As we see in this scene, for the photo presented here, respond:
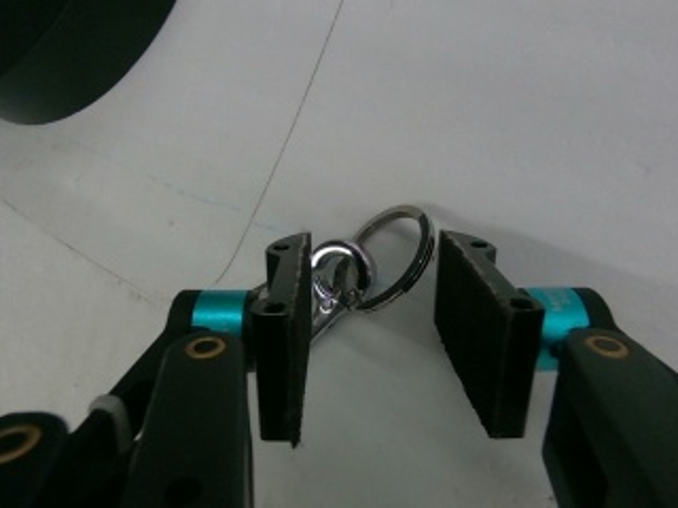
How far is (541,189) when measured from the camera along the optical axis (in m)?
0.113

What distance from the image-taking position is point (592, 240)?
0.108 m

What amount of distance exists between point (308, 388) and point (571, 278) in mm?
74

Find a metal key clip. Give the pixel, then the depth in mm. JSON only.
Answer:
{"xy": [340, 278], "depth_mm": 122}

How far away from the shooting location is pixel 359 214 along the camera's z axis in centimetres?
13.0

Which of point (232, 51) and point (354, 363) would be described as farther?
point (232, 51)

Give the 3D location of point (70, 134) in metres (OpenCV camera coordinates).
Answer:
(-0.107, -0.048, 0.179)

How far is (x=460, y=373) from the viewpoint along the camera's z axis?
0.293 feet

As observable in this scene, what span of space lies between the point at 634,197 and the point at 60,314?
0.619 feet

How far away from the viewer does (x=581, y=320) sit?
7.5 cm

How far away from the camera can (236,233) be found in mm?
145

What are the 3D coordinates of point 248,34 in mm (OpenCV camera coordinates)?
(-30, -73, 151)

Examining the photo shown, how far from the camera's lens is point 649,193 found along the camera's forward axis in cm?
10.5

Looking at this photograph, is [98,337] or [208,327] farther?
[98,337]

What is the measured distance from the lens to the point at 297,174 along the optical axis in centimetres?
13.9

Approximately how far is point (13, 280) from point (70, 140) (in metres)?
0.062

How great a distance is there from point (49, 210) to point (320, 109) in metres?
0.120

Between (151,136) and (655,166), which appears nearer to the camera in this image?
(655,166)
